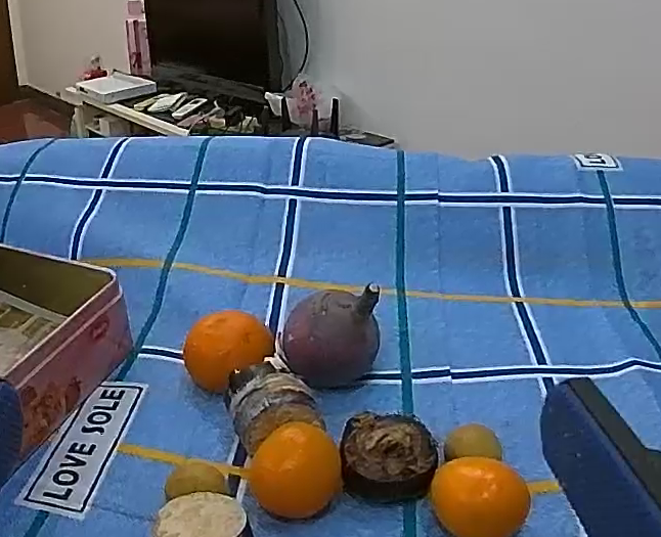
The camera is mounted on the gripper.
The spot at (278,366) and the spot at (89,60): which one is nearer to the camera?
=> the spot at (278,366)
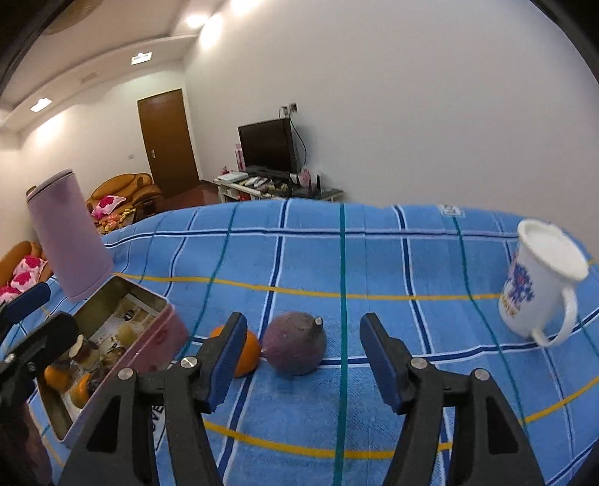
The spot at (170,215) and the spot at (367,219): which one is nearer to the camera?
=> the spot at (367,219)
